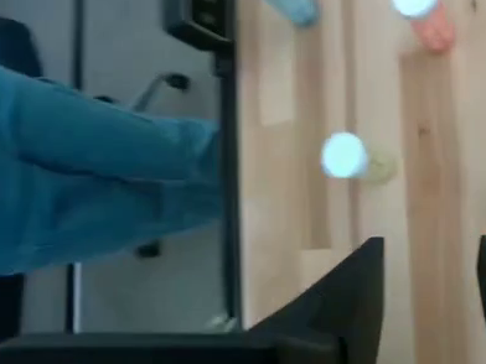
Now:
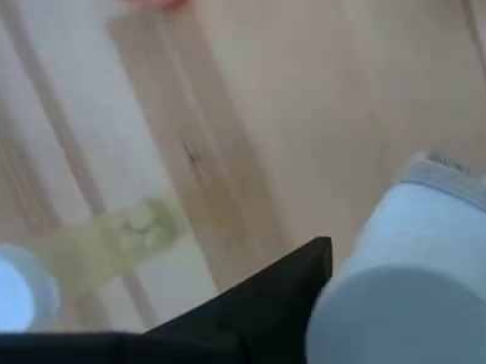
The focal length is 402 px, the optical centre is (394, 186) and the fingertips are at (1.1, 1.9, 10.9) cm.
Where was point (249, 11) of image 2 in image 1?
[481, 63]
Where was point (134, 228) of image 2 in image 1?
[377, 162]
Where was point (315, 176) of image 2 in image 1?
out of view
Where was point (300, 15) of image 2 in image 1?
out of view
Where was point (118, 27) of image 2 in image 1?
[404, 59]
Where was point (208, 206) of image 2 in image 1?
[420, 162]
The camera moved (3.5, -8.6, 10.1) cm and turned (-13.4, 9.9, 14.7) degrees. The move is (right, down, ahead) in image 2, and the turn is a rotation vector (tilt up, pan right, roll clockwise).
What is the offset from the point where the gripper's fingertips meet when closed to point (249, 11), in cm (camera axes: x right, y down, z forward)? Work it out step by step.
Same point in image 1: (481, 63)
Lens distortion: small
Corrected for the turn = (481, 63) rotated by (13.4, -9.9, -14.7) degrees = (367, -58)
Shift in x = 367 - 249 = 118 px
Pixels from centre = 367 - 394 = -27 px
Depth = (focal length * move right - pixels from centre * move ahead) / shift = (402 * 3.5 - (-27) * 10.1) / 118 = (1407 - (-272.7)) / 118 = 1679.7 / 118 = 14.2 cm
Right of the camera = (x - centre x) * depth / focal length = (249 - 394) * 14.2 / 402 = -5.1 cm
Down from the camera = (y - centre y) * depth / focal length = (11 - 186) * 14.2 / 402 = -6.2 cm
Offset = (right, down, depth) - fingertips = (-5.1, -6.2, 14.2) - (1.1, 1.9, 10.9) = (-6.2, -8.1, 3.3) cm
Is that point where the fingertips would close? no
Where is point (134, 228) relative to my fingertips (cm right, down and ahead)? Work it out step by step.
Same point in image 1: (377, 162)
Lens distortion: small
Corrected for the turn = (377, 162) rotated by (13.4, -9.9, -14.7) degrees = (286, 78)
Shift in x = 286 - 134 = 152 px
Pixels from centre = 286 - 394 = -108 px
Depth = (focal length * move right - pixels from centre * move ahead) / shift = (402 * 3.5 - (-108) * 10.1) / 152 = (1407 - (-1090.8)) / 152 = 2497.8 / 152 = 16.4 cm
Right of the camera = (x - centre x) * depth / focal length = (134 - 394) * 16.4 / 402 = -10.6 cm
Down from the camera = (y - centre y) * depth / focal length = (228 - 186) * 16.4 / 402 = 1.7 cm
Offset = (right, down, depth) - fingertips = (-10.6, 1.7, 16.4) - (1.1, 1.9, 10.9) = (-11.7, -0.2, 5.5) cm
Is that point where the fingertips would close? no
